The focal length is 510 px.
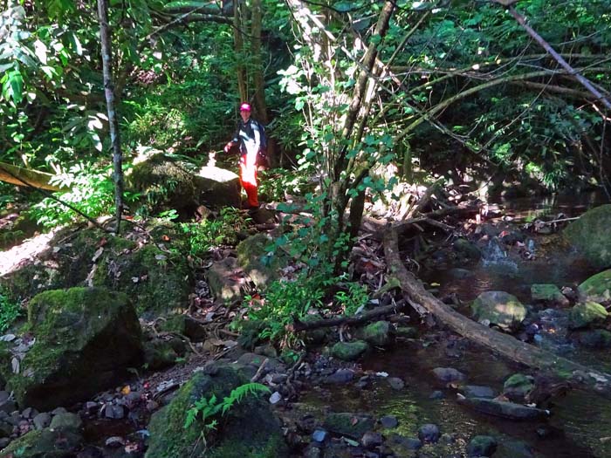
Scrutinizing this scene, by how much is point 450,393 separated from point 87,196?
5.86 meters

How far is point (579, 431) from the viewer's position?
3.89m

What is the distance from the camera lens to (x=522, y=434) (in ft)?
12.8

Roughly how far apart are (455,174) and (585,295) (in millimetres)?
5634

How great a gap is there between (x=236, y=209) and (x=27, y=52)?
15.3 ft

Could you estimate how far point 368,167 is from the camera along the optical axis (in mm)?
5758

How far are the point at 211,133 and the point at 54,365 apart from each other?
6.68 m

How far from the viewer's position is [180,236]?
7465mm

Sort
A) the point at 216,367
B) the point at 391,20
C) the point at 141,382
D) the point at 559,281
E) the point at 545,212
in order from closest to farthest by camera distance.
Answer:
the point at 216,367 → the point at 141,382 → the point at 391,20 → the point at 559,281 → the point at 545,212

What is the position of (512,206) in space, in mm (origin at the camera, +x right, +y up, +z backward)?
(4407, 482, -10867)

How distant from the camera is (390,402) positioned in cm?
449

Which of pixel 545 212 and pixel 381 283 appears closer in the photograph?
pixel 381 283

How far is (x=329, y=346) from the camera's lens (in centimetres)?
552

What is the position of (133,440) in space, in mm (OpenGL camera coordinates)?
(-1378, -1703, -4105)

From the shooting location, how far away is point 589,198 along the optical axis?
436 inches

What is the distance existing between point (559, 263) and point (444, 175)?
405 cm

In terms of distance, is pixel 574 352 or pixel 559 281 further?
pixel 559 281

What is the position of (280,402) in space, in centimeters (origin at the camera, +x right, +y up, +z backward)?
(-22, -154, -452)

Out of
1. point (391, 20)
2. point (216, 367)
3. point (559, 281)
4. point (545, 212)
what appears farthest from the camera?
point (545, 212)

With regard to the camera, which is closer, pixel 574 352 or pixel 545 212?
pixel 574 352

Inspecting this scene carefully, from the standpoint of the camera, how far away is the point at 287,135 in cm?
1017

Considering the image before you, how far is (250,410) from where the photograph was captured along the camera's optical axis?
11.5 feet

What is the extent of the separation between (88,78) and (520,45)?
24.7ft
